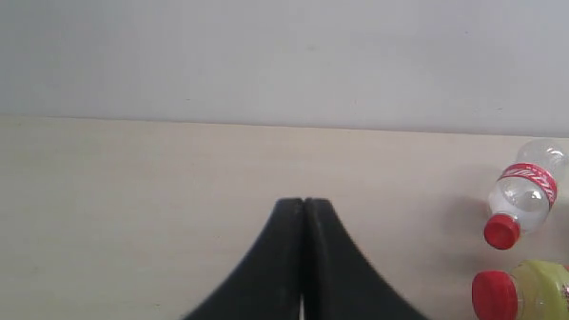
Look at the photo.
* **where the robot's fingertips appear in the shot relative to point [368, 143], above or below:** below
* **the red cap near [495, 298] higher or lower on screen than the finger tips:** lower
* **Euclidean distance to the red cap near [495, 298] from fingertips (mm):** 315
